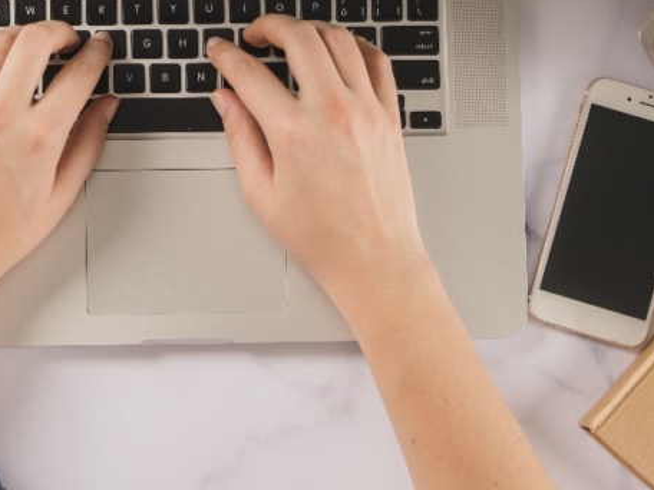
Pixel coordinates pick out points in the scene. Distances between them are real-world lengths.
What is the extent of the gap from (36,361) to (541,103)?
44 centimetres

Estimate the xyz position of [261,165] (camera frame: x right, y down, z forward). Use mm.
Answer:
(-47, -56, 754)

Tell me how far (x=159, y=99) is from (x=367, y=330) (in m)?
0.23

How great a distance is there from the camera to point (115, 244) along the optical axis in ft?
2.47

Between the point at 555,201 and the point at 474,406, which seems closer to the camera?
the point at 474,406

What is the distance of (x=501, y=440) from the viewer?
0.71 meters

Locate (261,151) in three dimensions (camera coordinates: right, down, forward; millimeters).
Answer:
(-47, -67, 758)

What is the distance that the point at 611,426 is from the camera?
0.80m

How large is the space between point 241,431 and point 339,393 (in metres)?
0.08

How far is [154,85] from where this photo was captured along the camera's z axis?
30.4 inches

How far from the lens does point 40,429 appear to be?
30.0 inches

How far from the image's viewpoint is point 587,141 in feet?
2.77

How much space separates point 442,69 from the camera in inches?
31.8

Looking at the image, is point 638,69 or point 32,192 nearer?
point 32,192

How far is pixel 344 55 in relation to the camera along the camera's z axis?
30.3 inches

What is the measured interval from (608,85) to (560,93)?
35mm

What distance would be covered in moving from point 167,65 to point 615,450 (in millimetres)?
434

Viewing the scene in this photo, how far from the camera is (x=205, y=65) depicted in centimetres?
78

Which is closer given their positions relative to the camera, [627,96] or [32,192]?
[32,192]

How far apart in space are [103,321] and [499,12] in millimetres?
374

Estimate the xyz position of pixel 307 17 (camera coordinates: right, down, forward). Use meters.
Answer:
(-0.02, -0.17, 0.80)
